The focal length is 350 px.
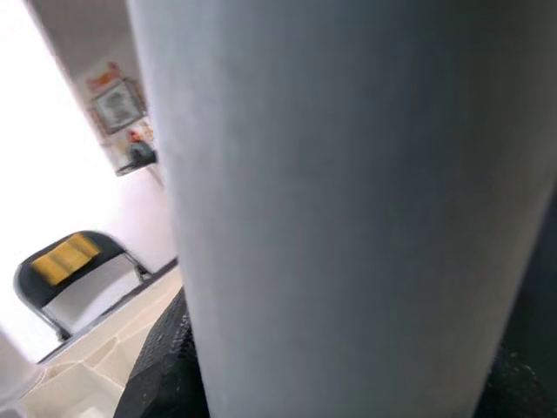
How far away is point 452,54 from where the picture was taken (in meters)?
0.038

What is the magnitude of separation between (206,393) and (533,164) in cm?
6.3

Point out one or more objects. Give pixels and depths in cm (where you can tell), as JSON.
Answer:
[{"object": "black folding chair", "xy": [70, 269]}, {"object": "held leg", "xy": [349, 210], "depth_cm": 4.3}]

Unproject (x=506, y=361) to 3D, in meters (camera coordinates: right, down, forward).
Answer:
(0.042, 0.029, 0.064)

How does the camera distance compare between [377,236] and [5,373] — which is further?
[5,373]

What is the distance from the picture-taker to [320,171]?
0.041m

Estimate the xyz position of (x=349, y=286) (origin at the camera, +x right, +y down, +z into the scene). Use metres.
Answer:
(0.009, 0.011, 0.047)

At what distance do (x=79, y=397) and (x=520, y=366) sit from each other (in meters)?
0.367

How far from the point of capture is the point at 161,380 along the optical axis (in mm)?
59

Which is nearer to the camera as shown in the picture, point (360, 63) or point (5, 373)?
point (360, 63)

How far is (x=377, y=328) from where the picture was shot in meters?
0.050

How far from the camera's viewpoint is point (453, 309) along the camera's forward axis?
0.168 feet

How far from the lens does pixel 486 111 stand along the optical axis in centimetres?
4.0

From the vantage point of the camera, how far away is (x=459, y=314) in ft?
0.170

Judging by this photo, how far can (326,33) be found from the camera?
1.45 inches

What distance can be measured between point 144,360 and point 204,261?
0.083 feet

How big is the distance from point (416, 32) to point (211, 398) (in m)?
0.063
